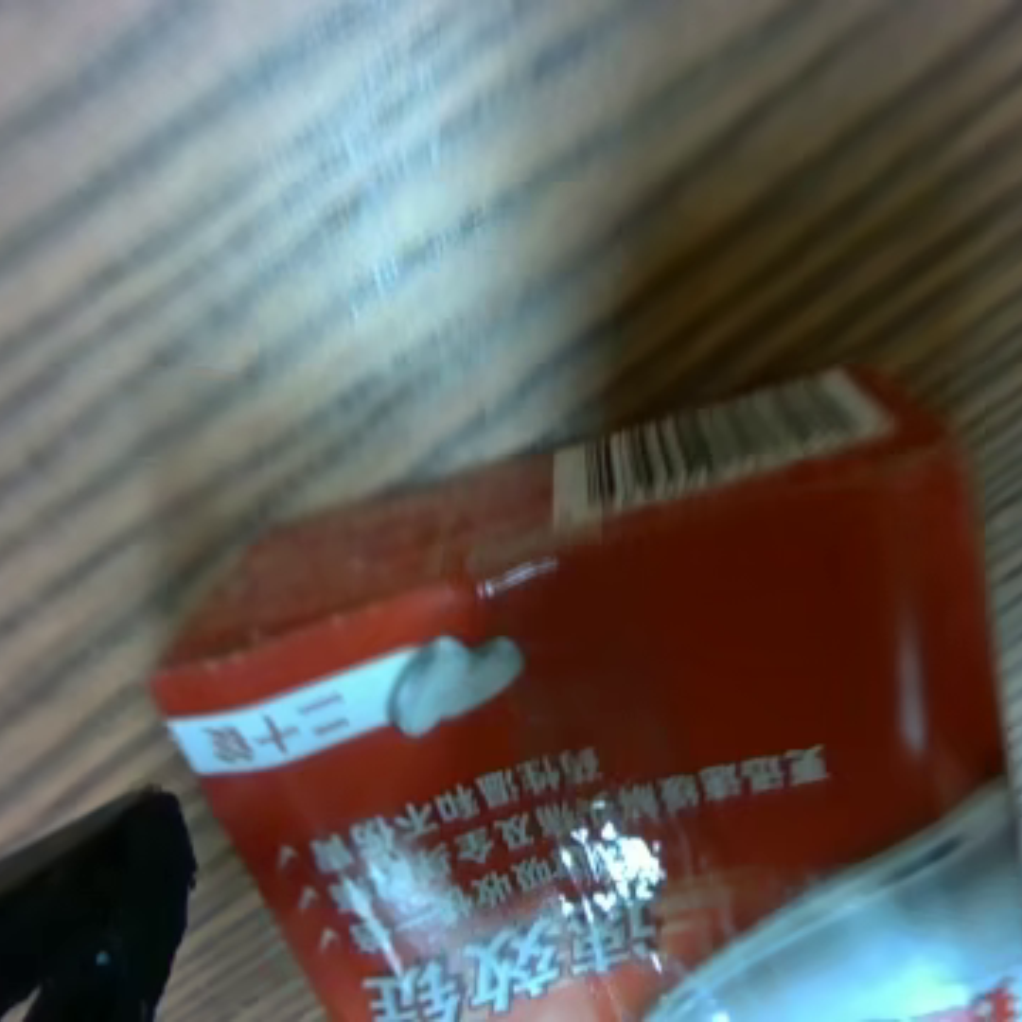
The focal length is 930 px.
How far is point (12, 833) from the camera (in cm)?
11.8
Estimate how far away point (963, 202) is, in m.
0.096
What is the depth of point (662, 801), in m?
0.083
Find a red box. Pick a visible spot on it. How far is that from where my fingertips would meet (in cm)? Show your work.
Where the fingertips would meet: pixel (611, 845), depth ≈ 9.5 cm
Red box: pixel (574, 694), depth ≈ 8.0 cm
Ahead = object depth − fingertip depth = 8.0 − 9.5 = -1.5 cm
Right of the fingertips ≈ -0.3 cm
Down from the fingertips ≈ -1.9 cm
Straight-line distance = √(ahead² + right² + down²) = √((-1.5)² + (-0.3)² + (-1.9)²) = 2.4 cm
